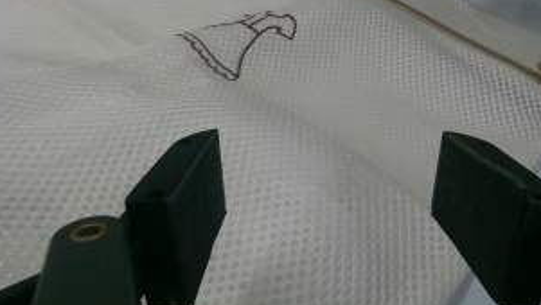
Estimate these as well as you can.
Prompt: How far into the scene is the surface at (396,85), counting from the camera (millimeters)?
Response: ~244 mm

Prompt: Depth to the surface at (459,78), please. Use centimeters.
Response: ~24.4 cm

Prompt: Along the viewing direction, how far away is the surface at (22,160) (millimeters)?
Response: ~165 mm

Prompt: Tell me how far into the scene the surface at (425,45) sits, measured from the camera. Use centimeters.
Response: ~26.1 cm

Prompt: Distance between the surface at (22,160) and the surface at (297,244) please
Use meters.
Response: ~0.116 m

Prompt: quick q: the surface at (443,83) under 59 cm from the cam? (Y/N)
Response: Y

